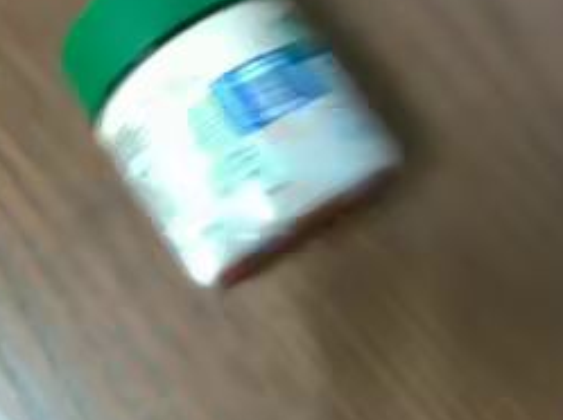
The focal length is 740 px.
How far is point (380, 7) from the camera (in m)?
0.257
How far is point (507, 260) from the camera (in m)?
0.241
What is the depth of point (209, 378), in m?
0.239
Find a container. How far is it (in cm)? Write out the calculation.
Location: (245, 138)
Edge pixels: (120, 169), (312, 34)
Size in pixels = √((312 - 120)² + (169 - 34)²) = 235 px
Actual size ≈ 6.5 cm
Depth = focal length × actual size / size in pixels = 740 × 6.5 / 235 = 20.5 cm
